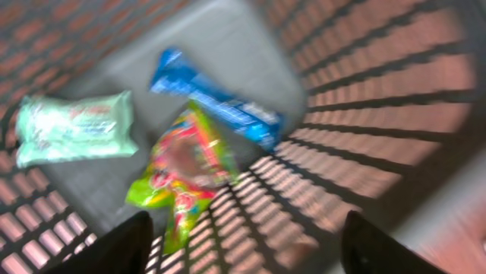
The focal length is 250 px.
[request] To set a cup down right next to the teal packet at 68,130, which side of the image should it go on, right or left?
[reply] left
[request] If a robot sorting these two by position mixed up its rule and ordered them right-to-left instead of left-to-right, which comes first, the blue packet at 179,80 or the teal packet at 68,130?
[reply] the blue packet
